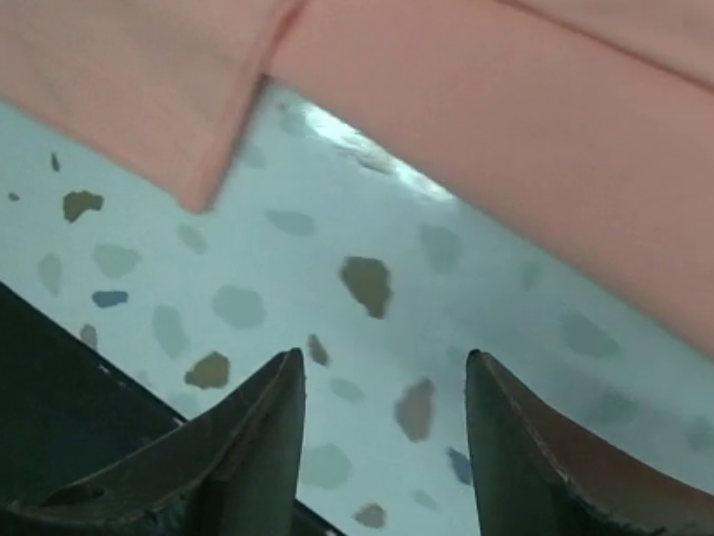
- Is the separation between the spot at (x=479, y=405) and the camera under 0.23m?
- Yes
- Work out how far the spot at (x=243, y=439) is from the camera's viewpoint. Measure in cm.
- Roughly 9.5cm
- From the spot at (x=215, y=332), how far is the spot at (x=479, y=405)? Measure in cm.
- Roughly 12.5cm
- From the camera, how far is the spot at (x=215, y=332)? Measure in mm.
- Roughly 229mm
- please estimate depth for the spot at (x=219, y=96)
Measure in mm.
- Roughly 209mm
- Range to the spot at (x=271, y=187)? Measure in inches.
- Roughly 8.2in
